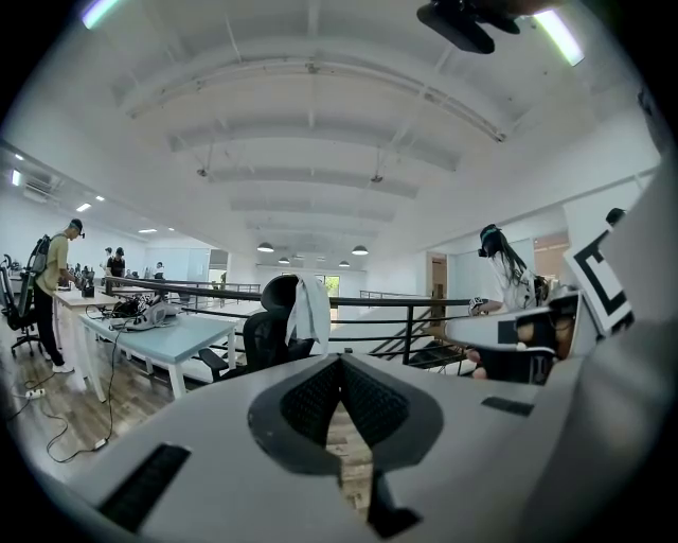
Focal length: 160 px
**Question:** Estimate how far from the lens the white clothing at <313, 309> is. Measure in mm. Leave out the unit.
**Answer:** 666

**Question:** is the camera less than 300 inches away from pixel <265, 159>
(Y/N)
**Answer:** Y

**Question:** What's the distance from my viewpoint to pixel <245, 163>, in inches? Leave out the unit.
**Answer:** 126.2

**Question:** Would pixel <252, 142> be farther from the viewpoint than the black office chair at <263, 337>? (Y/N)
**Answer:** Y

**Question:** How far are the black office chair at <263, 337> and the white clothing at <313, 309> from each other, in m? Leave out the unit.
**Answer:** 0.262

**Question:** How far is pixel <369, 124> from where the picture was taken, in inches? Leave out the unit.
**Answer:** 86.6

